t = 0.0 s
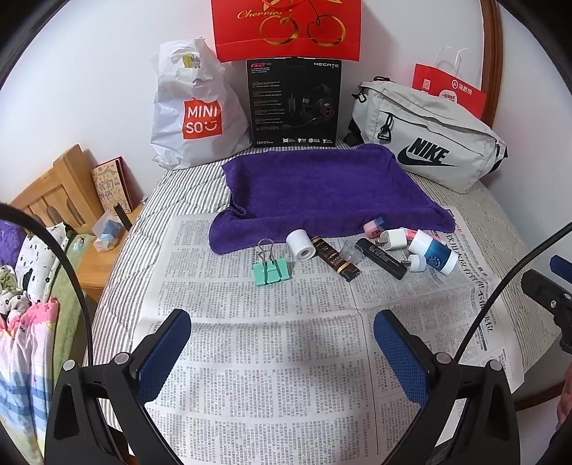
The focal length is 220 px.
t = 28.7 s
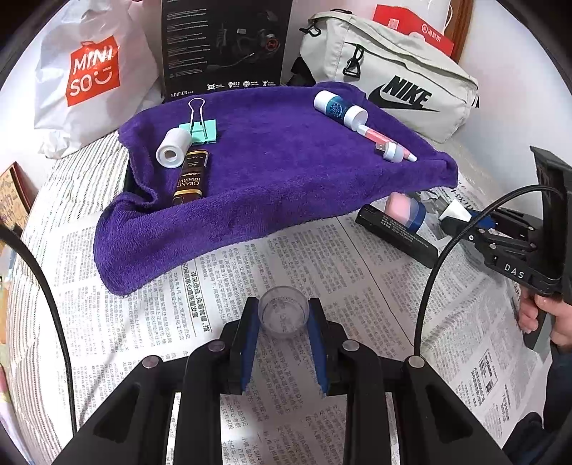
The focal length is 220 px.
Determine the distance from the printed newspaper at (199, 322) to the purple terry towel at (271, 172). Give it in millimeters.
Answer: 136 millimetres
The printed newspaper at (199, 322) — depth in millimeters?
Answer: 117 millimetres
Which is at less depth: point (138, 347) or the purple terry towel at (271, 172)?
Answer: point (138, 347)
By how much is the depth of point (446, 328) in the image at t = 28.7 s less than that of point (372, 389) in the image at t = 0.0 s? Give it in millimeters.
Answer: 52 millimetres
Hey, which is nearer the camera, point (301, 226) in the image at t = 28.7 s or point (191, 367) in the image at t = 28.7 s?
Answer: point (191, 367) in the image at t = 28.7 s
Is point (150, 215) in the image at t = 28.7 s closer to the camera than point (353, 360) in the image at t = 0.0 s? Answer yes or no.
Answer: yes
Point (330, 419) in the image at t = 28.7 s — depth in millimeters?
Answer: 89 millimetres
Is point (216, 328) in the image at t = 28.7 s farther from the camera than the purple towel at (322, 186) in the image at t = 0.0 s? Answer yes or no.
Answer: no
